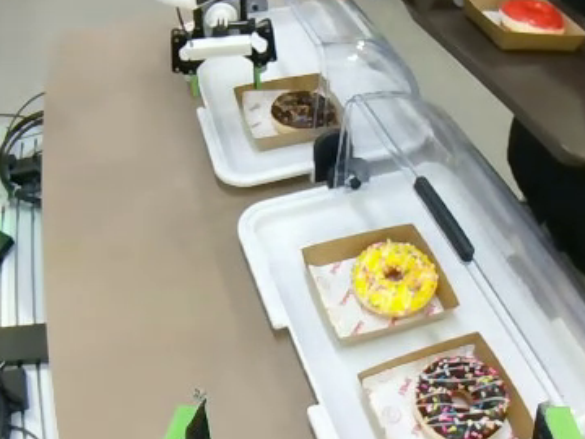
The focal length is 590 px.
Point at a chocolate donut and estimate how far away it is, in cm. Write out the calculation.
Location: (460, 392)
Opposite edges: (416, 402), (509, 402)
Size in the image = 509 - 416 = 93 px
Actual size ≈ 9.1 cm
Distance from the camera = focal length * actual size / size in the image = 590 * 9.1 / 93 = 57.7 cm
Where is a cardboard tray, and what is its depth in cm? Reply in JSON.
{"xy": [327, 254], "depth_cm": 67.8}
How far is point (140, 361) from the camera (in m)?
0.599
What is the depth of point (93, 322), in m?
0.627
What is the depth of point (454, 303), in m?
0.631
